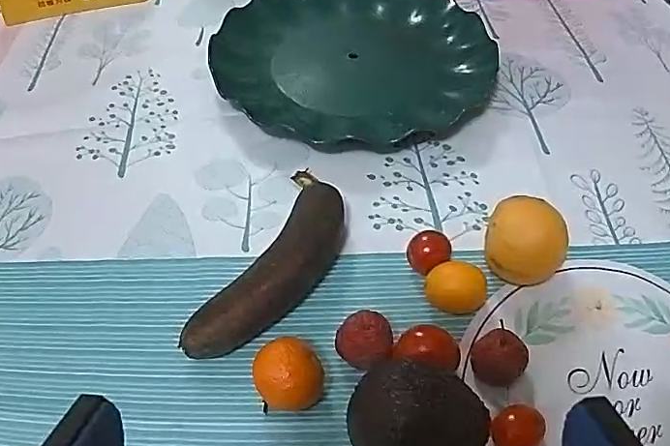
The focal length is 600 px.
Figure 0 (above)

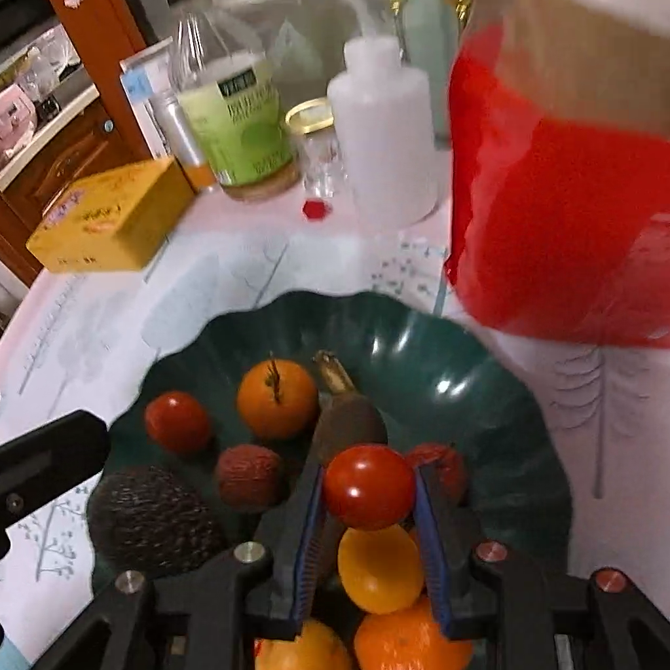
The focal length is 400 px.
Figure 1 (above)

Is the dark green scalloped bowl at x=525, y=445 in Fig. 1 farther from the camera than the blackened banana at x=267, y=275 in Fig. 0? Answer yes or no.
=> No.
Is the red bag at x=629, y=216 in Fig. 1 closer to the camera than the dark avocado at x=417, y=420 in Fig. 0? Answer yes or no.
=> Yes.
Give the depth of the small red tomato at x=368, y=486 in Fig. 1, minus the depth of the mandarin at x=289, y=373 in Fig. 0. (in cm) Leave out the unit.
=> -18.8
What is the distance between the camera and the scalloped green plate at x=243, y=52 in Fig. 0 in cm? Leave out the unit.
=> 48.3
